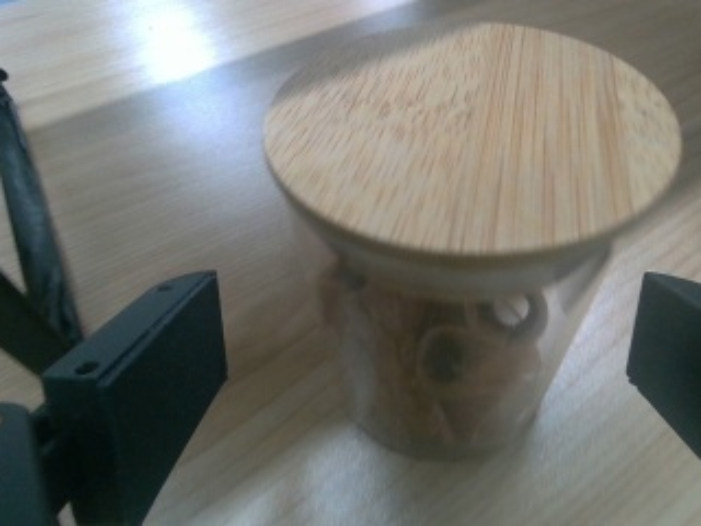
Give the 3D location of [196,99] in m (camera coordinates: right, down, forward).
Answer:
(-0.081, -0.086, 0.256)

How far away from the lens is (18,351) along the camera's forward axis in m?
0.14

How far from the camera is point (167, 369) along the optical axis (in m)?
0.07

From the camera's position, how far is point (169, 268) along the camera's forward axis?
180 mm

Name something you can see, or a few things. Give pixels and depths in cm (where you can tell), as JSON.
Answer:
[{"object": "round bamboo lid", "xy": [474, 136], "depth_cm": 7.3}, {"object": "glass jar", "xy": [458, 272]}]

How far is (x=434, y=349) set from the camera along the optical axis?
82mm

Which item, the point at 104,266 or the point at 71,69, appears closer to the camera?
the point at 104,266

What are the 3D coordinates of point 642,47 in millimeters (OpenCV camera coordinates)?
(164, -121, 254)

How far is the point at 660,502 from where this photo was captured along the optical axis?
0.11 metres

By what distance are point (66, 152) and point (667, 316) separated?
253mm

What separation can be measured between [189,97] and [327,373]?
0.18 meters

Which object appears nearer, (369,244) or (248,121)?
(369,244)

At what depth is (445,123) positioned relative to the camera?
0.07m

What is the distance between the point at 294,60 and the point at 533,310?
0.24 m

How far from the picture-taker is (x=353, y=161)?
2.79 inches

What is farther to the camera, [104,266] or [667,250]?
[104,266]

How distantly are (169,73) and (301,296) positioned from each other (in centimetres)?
18.5

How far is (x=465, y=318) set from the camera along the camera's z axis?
0.242 ft
